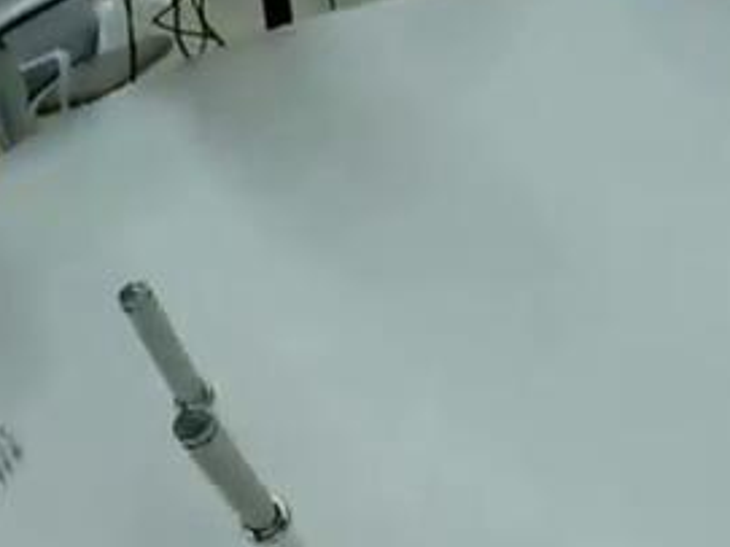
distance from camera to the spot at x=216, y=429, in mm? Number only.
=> 136
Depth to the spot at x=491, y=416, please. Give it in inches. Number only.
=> 7.4
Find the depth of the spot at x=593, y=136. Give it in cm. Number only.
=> 33.3
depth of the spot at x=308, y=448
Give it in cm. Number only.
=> 19.0
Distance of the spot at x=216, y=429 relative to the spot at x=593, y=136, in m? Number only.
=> 0.294
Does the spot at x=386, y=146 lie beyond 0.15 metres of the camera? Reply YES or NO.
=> YES.
